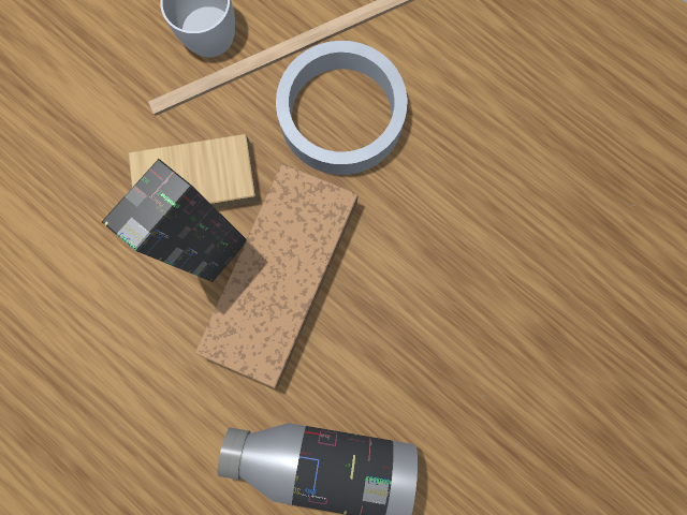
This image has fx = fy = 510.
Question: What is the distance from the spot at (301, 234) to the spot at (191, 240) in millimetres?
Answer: about 88 mm

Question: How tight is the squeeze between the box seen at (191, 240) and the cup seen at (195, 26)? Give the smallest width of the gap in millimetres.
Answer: about 127 mm

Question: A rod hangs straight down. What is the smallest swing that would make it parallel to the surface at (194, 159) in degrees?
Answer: about 90 deg

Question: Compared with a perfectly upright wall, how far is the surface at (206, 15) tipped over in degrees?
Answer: about 90 deg

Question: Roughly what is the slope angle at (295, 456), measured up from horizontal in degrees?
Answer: about 24 deg

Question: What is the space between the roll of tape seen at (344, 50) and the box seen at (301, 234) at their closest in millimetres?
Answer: about 12 mm

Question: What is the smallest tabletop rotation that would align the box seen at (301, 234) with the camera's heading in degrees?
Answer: about 23 deg

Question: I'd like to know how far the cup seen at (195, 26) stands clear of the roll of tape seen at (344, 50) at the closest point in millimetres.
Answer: about 51 mm

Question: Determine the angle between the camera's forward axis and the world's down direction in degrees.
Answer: about 9 deg

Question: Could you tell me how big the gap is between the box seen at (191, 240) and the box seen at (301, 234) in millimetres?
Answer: about 4 mm

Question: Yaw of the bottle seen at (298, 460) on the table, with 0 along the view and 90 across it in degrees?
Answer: about 80 deg

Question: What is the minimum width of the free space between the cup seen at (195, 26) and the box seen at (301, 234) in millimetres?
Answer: about 103 mm

